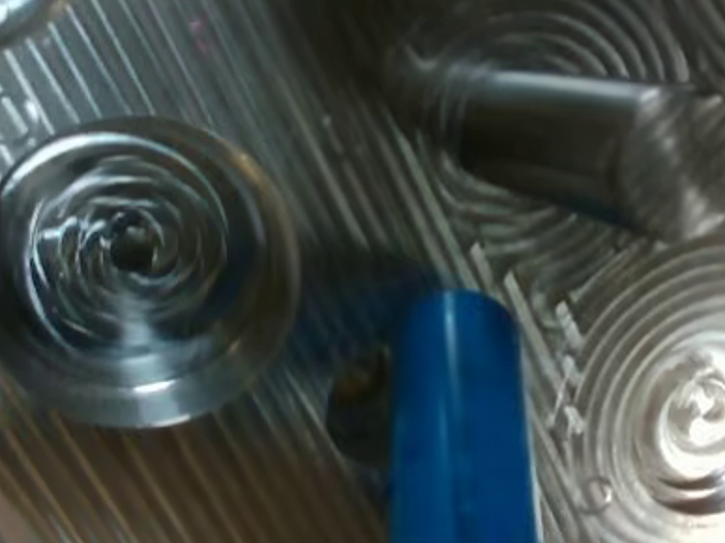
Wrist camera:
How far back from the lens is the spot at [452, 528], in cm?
Somewhere near 10.3 centimeters.

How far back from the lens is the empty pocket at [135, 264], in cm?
Somewhere near 15.4 centimeters.

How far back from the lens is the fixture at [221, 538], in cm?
Somewhere near 15.9 centimeters.

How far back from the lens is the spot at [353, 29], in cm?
Somewhere near 14.9 centimeters.

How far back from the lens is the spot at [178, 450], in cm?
Somewhere near 15.5 centimeters.

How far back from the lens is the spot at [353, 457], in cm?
Somewhere near 16.2 centimeters.

